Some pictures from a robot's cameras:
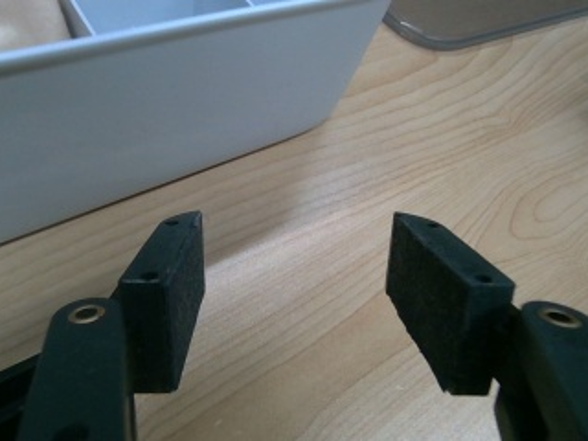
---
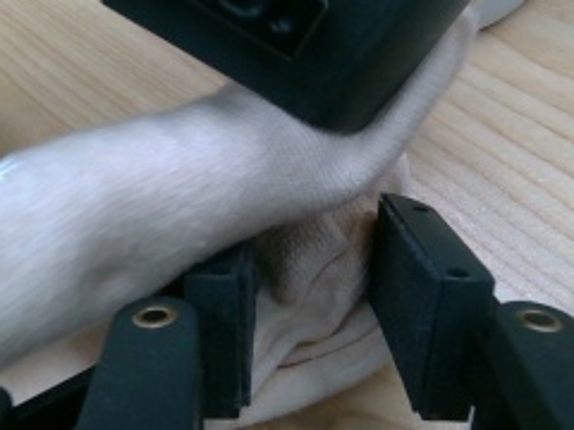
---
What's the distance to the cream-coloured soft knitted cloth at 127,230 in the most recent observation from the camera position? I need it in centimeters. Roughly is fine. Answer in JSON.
{"result_cm": 7}
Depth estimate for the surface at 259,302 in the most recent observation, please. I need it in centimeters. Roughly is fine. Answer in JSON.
{"result_cm": 9}
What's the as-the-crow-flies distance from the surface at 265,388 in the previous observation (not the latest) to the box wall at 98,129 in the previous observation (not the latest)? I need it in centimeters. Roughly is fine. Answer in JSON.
{"result_cm": 10}
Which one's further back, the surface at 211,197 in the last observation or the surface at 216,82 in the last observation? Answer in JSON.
{"result": "surface at 216,82 in the last observation"}
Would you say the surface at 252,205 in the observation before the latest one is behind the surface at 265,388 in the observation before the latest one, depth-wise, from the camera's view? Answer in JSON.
{"result": true}
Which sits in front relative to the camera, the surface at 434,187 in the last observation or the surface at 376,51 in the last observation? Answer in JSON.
{"result": "surface at 376,51 in the last observation"}
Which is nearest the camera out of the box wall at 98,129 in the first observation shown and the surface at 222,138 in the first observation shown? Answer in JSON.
{"result": "box wall at 98,129 in the first observation shown"}
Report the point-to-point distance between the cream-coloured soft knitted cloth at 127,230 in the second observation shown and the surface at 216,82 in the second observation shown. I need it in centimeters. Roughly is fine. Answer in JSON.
{"result_cm": 9}
